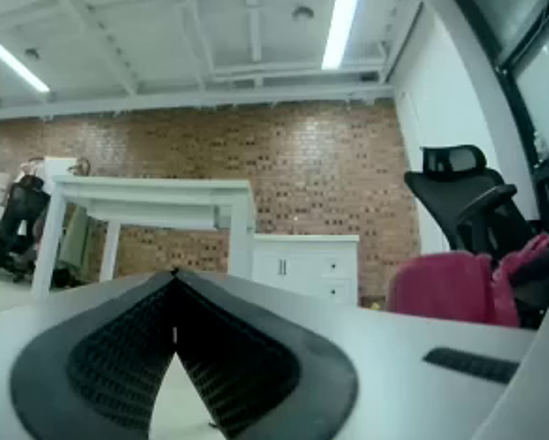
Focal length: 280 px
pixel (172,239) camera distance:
3.02 m
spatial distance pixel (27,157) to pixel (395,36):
5.14 m
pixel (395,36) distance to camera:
2.79 m
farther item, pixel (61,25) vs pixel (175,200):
Pixel (61,25)
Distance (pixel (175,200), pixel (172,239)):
2.24 m
